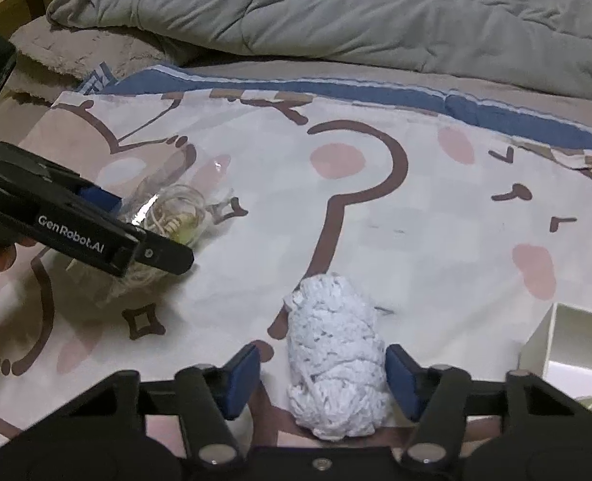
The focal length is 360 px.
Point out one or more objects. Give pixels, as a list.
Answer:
- white box (552, 338)

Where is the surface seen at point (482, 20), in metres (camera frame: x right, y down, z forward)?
(0.251, -0.314, 0.377)

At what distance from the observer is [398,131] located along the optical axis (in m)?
0.290

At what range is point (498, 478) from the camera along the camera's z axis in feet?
0.132

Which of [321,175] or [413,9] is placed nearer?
[321,175]

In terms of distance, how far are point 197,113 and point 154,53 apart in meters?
0.305

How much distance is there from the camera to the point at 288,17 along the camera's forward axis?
45.2cm

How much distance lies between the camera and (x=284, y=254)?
8.88 inches

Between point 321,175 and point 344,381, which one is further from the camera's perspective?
point 321,175

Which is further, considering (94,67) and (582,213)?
(94,67)

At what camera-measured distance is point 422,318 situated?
0.186 meters

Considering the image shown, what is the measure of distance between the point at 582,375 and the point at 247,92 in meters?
0.381

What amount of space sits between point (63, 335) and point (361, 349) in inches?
8.09

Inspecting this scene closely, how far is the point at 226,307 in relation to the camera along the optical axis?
207 millimetres

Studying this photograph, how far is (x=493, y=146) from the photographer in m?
0.267

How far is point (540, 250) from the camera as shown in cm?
19.8

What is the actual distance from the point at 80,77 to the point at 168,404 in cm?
62.4

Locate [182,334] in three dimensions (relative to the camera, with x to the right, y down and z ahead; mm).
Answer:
(-68, 55, 198)
